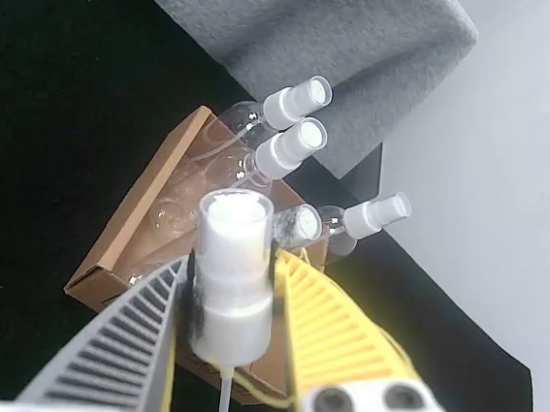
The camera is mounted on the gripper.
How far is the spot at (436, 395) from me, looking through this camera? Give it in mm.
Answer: About 501 millimetres.
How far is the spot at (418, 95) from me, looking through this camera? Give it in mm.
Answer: About 487 millimetres.
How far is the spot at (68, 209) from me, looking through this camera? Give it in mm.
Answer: About 277 millimetres.
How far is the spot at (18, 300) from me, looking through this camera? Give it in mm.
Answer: About 239 millimetres.
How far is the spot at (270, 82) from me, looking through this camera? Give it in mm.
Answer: About 500 millimetres.
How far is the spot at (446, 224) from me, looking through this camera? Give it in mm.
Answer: About 1098 millimetres.
